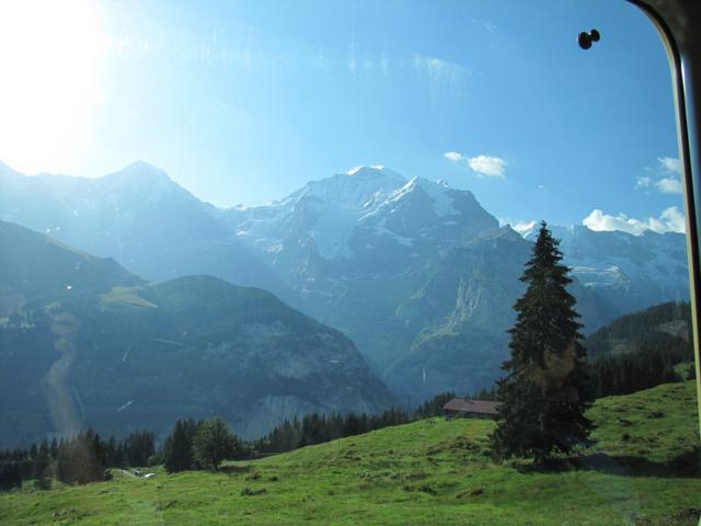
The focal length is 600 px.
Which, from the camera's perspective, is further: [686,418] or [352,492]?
[686,418]

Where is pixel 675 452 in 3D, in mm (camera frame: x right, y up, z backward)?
(12003, -6983, -22078)

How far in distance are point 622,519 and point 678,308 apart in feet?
39.8

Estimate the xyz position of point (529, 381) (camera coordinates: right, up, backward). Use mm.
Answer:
(8427, -5592, -28109)

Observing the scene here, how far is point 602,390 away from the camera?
228ft

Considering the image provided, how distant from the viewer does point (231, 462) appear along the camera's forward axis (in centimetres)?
6266

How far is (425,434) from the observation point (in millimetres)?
57125

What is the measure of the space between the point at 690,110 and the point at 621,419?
1594 inches

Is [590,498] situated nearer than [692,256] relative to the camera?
No

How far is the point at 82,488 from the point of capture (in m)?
36.0

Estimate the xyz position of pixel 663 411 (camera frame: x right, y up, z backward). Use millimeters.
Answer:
(21447, -10179, -40969)

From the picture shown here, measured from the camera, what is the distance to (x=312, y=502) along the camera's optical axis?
22.5 meters

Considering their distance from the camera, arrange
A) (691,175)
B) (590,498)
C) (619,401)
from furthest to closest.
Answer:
(619,401)
(590,498)
(691,175)

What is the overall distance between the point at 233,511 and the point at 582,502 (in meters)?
11.8

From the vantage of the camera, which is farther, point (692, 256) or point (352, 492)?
point (352, 492)

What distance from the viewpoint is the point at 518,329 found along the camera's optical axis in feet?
94.8

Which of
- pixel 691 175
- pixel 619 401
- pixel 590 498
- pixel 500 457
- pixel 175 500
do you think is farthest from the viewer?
pixel 619 401

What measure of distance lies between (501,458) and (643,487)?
34.4 ft

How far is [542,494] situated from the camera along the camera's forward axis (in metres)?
20.6

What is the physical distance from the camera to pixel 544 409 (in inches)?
1080

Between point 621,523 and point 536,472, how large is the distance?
386 inches

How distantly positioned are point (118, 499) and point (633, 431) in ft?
91.5

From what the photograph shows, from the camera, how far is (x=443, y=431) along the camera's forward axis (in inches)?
2277
